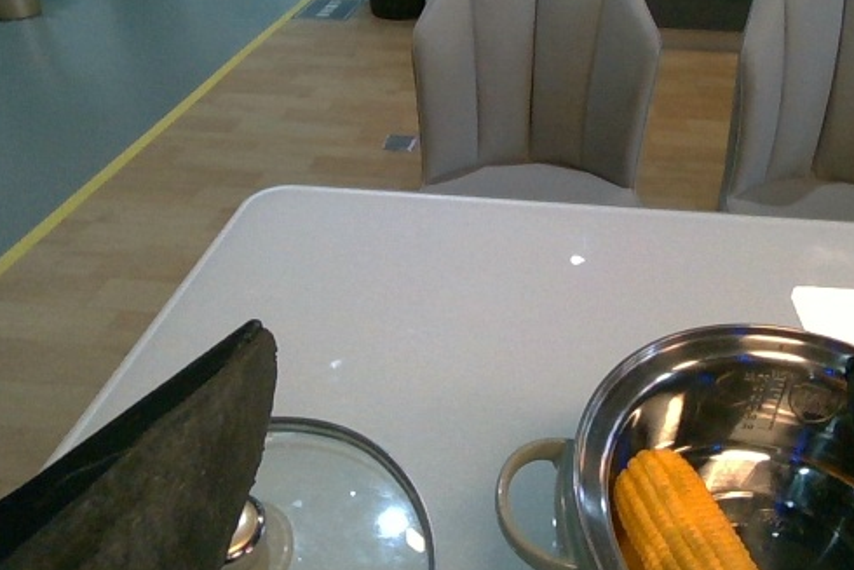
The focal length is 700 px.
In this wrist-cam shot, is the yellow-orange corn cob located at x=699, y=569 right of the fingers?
yep

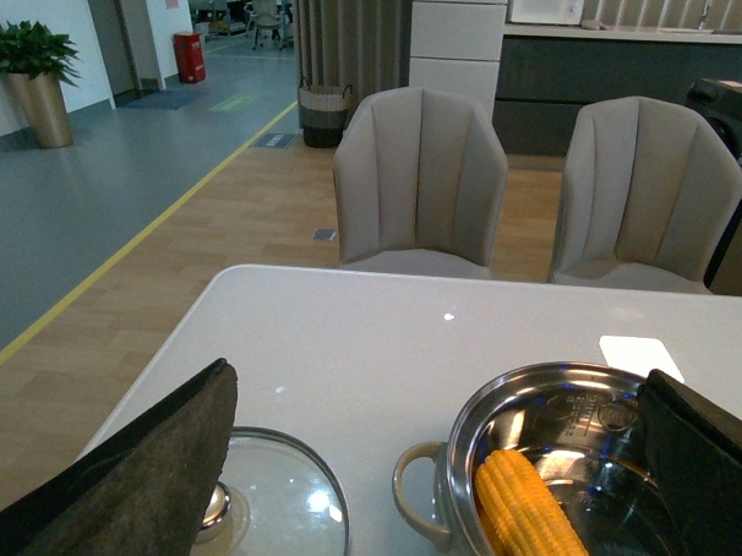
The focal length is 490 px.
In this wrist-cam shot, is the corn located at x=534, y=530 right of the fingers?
yep

